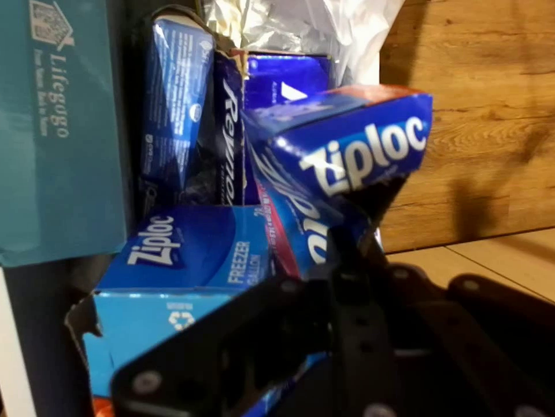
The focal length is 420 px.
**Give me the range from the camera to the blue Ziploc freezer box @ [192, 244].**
23.9 centimetres

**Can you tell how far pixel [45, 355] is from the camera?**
28.3 centimetres

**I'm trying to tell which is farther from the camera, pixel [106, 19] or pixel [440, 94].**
pixel [440, 94]

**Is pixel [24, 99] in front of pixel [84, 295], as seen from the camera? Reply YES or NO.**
YES

